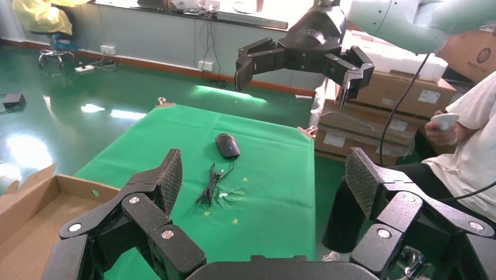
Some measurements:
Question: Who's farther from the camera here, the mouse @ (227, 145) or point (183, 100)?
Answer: point (183, 100)

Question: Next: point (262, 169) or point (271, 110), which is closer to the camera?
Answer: point (262, 169)

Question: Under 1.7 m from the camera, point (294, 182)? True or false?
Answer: true

